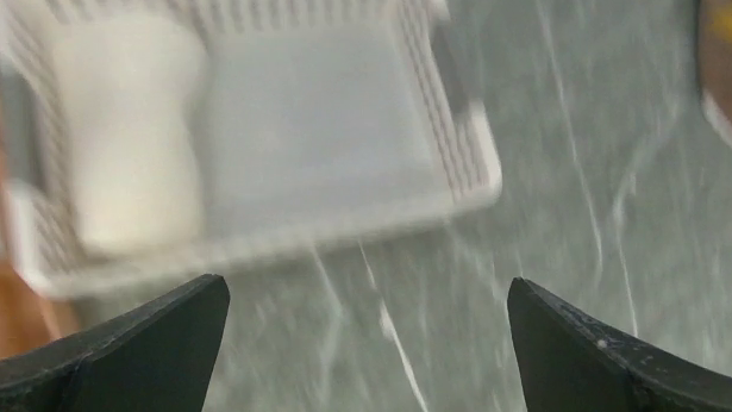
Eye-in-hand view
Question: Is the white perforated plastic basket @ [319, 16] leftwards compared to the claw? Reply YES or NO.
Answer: YES

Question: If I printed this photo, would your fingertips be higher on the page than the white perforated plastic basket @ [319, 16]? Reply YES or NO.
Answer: NO

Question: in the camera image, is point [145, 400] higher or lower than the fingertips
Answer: lower

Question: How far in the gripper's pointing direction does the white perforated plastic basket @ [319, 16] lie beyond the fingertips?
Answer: 32.3 cm

